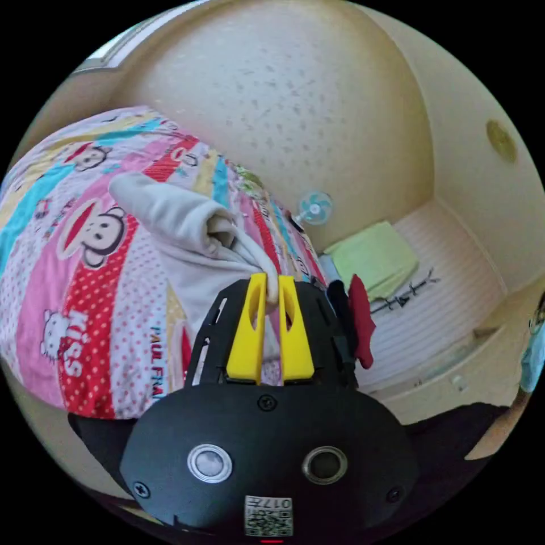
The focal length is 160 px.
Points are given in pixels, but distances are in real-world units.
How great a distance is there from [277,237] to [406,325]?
224.9 centimetres

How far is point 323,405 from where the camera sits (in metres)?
0.045

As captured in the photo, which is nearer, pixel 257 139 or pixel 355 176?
pixel 257 139

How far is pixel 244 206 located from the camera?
2.963 ft

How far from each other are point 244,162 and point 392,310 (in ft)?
8.670

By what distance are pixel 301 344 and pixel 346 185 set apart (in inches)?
78.79

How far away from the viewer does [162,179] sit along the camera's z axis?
1.475 ft

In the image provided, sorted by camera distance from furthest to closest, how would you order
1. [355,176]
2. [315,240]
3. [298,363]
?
[315,240] → [355,176] → [298,363]

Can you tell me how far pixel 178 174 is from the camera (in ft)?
1.775

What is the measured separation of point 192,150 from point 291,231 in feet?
3.259

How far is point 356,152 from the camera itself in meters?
1.246

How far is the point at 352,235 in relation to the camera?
2.205 m

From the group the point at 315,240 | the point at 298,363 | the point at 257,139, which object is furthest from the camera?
the point at 315,240

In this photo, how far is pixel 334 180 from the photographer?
1.484m

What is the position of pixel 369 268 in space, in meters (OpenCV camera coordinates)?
(1.287, -0.123, 1.952)

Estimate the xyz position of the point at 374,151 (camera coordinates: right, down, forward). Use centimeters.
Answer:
(111.1, -139.7, 123.6)

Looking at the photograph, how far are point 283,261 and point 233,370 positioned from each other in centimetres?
83.2

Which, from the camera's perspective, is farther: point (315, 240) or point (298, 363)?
point (315, 240)

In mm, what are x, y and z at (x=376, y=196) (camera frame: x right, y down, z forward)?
(1345, -1085, 1719)

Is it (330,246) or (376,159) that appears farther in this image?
(330,246)

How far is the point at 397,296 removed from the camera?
1.942m

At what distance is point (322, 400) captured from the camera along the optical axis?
46 millimetres

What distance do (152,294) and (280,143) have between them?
149.5 cm
